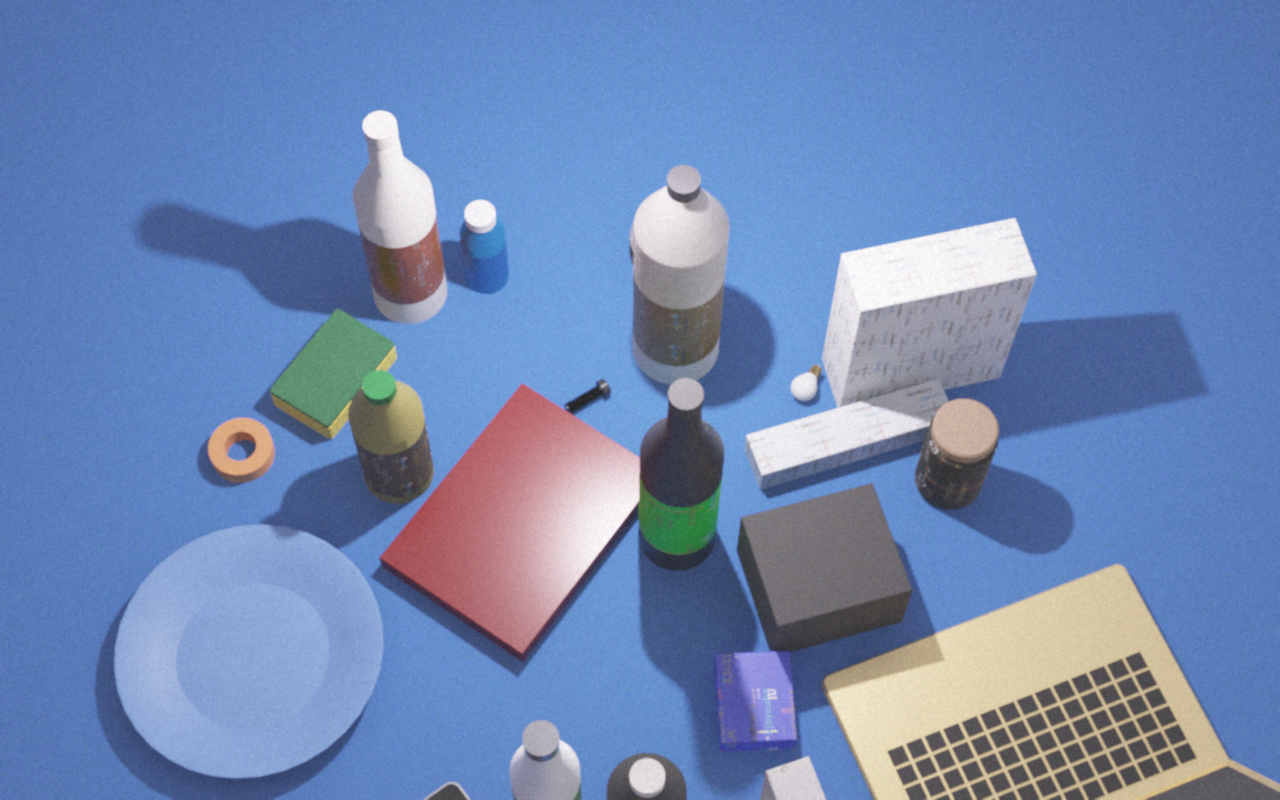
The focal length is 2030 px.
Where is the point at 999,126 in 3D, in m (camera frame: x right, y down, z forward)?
(0.390, -0.297, 2.198)

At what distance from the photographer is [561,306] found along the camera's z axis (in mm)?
2091

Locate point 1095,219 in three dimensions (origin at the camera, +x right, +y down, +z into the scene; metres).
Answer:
(0.482, -0.191, 2.145)

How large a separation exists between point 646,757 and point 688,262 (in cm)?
44.5

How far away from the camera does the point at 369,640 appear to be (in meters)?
1.903

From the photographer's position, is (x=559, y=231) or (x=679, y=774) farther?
(x=559, y=231)

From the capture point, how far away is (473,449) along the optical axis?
1990mm

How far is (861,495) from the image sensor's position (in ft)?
6.255

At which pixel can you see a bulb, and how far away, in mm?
(806, 384), 2024 mm

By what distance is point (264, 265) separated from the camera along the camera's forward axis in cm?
211.1

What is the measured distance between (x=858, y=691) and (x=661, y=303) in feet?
1.337

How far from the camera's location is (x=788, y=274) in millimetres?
2111

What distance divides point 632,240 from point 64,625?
0.679m

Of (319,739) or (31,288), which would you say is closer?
(319,739)

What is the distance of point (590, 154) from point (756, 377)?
31.9 cm

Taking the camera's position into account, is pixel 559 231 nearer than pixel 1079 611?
No

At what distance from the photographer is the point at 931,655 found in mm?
1910

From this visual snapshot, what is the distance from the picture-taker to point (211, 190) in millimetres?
2152
